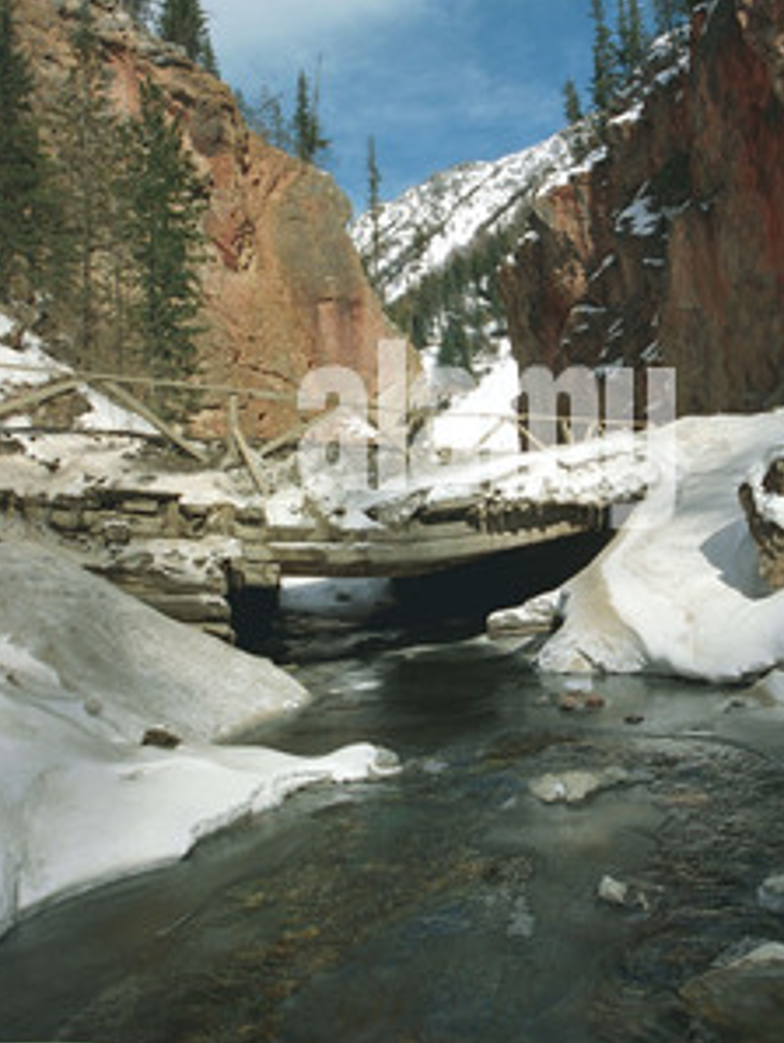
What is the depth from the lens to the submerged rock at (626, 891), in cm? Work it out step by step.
Opposite edges: (598, 884), (658, 899)
Real span parallel to the image plane ~ 34.7 cm
Apparent span = sqrt((658 - 598)**2 + (899 - 884)**2) = 62 px
Focal length ~ 800 px
Depth = focal length * real span / apparent span = 800 * 34.7 / 62 = 447.7 cm
